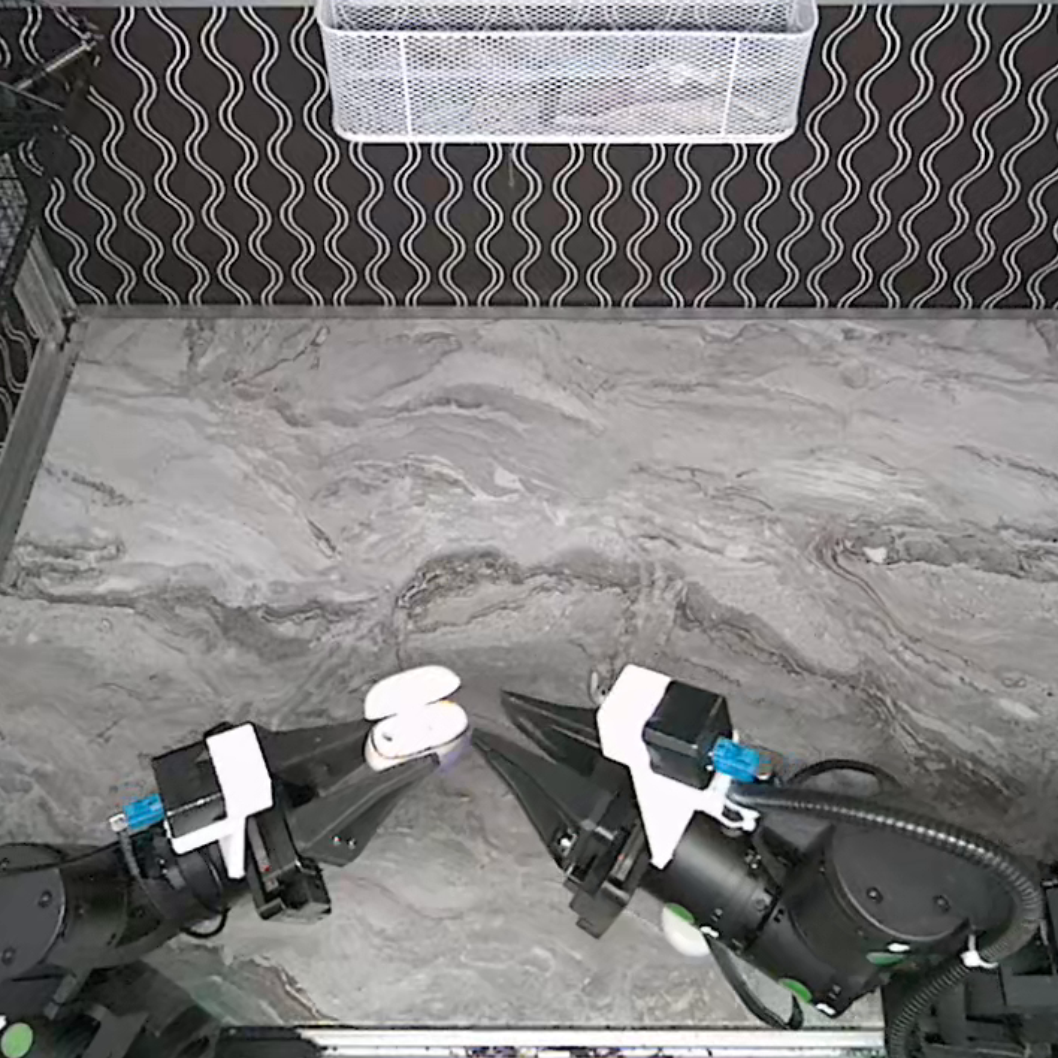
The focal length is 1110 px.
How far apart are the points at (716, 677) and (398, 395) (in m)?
0.433
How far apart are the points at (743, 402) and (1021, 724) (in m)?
0.402
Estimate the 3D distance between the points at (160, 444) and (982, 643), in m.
0.804
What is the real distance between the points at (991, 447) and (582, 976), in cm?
64.8
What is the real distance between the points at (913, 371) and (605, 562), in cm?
41.0
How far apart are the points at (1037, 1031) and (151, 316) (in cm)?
107.7
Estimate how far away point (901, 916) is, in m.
0.420
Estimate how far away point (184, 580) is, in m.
1.017
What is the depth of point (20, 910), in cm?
49.3
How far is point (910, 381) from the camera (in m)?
1.171
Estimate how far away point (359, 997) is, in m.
0.806
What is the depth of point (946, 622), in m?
0.998
